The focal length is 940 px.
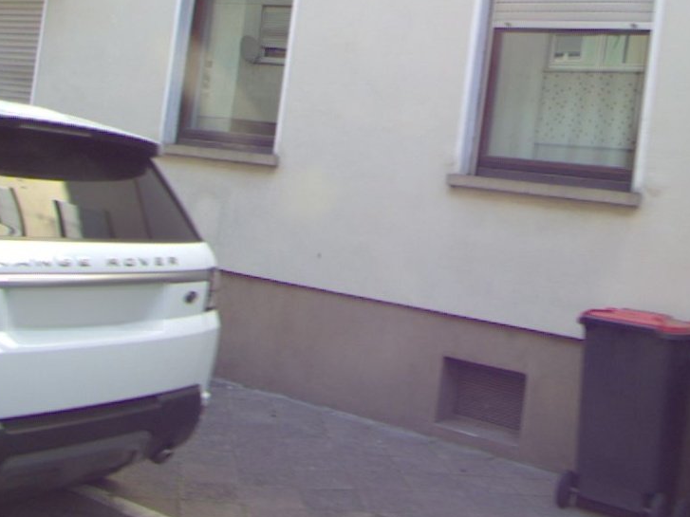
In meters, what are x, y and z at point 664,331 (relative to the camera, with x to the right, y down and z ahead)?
(1.63, 0.36, 4.68)

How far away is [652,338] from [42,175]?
2.93 m

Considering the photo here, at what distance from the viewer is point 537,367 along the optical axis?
228 inches

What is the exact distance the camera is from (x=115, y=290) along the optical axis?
3484mm

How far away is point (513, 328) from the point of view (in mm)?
5893

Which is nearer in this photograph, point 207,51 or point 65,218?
point 65,218

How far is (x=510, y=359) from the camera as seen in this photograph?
234 inches

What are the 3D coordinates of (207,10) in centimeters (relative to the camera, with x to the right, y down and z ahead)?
(-115, -201, 790)

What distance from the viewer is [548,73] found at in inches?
253

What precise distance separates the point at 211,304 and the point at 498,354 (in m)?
2.56

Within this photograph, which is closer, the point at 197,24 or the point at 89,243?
the point at 89,243

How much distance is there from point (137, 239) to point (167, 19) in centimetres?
463

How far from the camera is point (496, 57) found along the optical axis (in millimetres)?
6171

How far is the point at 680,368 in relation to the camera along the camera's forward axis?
15.8ft

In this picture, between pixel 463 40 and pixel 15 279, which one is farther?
pixel 463 40

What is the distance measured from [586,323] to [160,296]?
2889 millimetres

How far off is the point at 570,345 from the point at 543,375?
257mm

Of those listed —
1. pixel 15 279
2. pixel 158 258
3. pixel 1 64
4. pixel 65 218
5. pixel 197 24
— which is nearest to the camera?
pixel 15 279

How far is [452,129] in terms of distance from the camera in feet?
20.4

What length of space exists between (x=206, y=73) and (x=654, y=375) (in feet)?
16.1

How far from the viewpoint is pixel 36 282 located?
322 cm

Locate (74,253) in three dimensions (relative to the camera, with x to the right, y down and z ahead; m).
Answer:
(-0.93, -0.02, 3.34)

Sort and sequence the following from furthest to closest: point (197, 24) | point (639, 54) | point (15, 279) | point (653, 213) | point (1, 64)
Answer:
point (1, 64)
point (197, 24)
point (639, 54)
point (653, 213)
point (15, 279)
